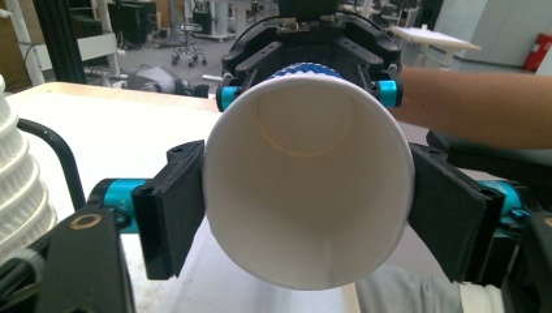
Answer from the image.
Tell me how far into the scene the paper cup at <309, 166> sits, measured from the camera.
0.147 m

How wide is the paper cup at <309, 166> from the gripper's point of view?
0.070 m

